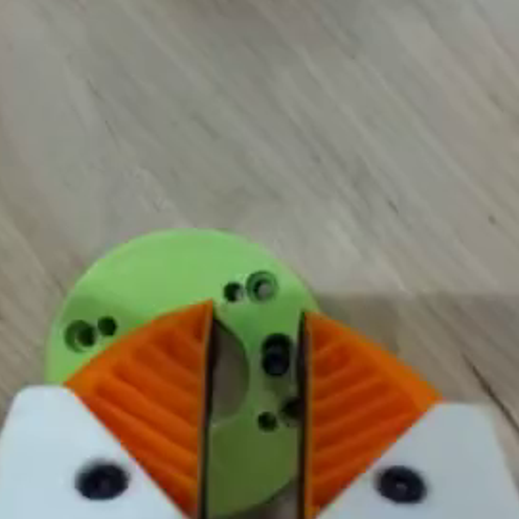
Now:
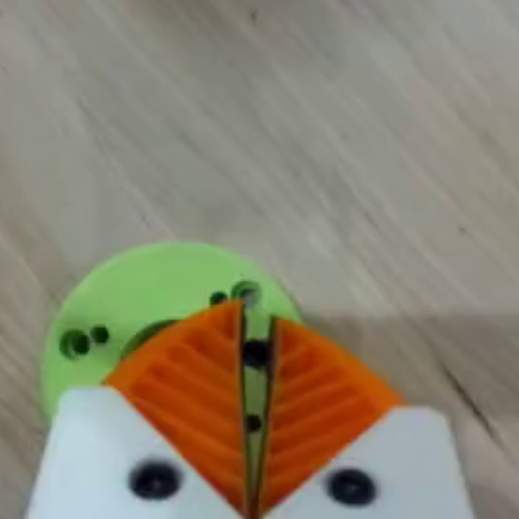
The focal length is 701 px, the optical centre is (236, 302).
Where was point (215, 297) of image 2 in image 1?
[229, 288]
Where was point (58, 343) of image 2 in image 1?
[63, 334]
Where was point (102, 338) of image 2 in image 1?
[109, 329]
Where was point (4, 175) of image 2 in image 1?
[9, 156]
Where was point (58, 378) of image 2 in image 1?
[63, 370]
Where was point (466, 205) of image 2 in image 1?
[495, 192]
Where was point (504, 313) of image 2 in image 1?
out of view
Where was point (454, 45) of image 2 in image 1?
[485, 22]
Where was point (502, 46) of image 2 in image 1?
out of view
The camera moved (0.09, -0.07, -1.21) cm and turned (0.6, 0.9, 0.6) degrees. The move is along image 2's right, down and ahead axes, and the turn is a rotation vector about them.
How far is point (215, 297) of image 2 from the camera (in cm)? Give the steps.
Match in image 1: (229, 288)
Lens distortion: small
Corrected for the turn = (229, 288) rotated by (-0.6, -0.9, -0.6) degrees = (218, 295)
Parallax in x = 218 − 215 = 3 px, too small to triangulate
Depth ≈ 22.5 cm
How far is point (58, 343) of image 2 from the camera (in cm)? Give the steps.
Match in image 1: (63, 334)
Lens distortion: small
Corrected for the turn = (63, 334) rotated by (-0.6, -0.9, -0.6) degrees = (52, 343)
Parallax in x = 52 − 58 = -6 px, too small to triangulate
Depth ≈ 22.7 cm
